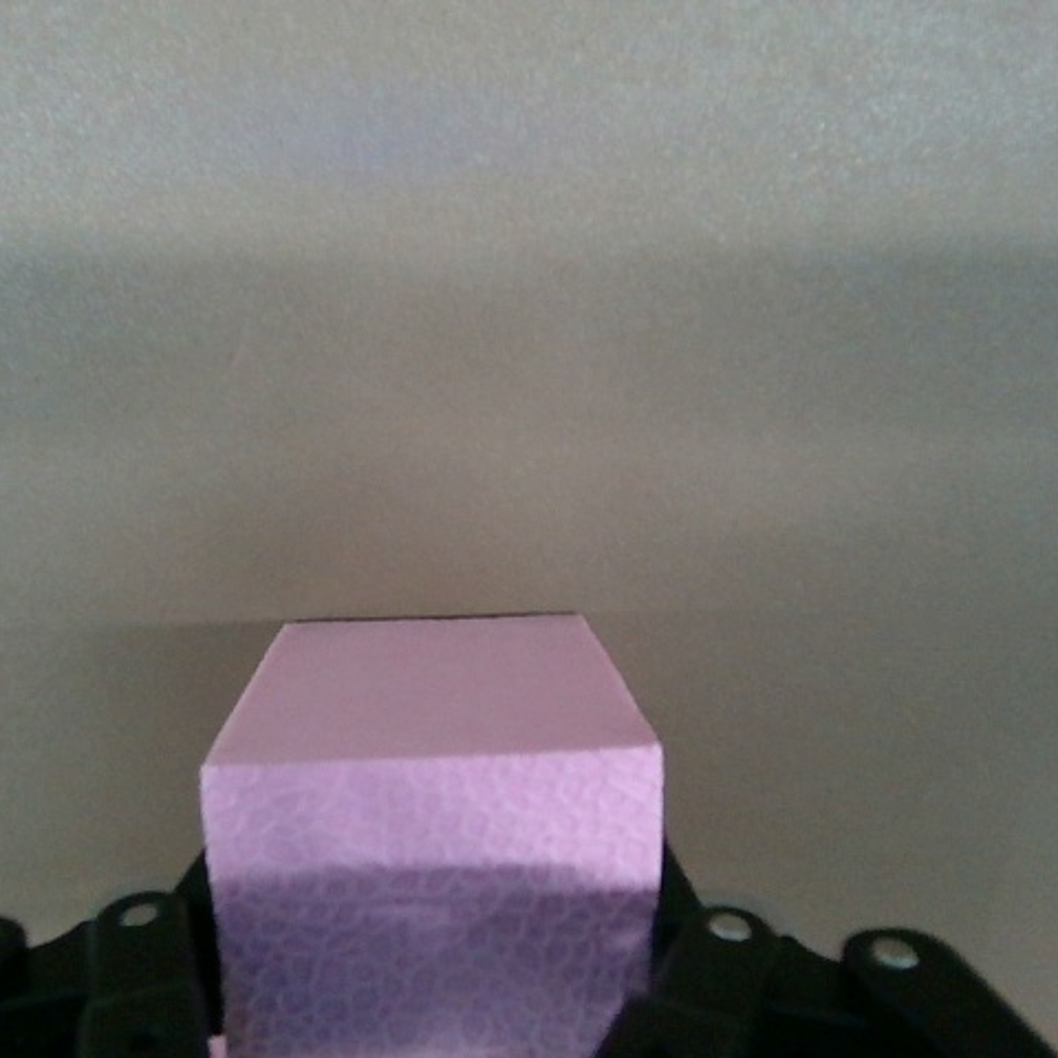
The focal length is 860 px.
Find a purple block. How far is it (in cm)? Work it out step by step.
Pixel: (433, 792)
Opposite edges: (208, 836), (660, 836)
Apparent size = 660 - 208 = 452 px
True size: about 5.9 cm
Distance from the camera = focal length * true size / apparent size = 860 * 5.9 / 452 = 11.2 cm
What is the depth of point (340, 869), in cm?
11.0
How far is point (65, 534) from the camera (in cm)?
15.5
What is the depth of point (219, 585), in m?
0.16
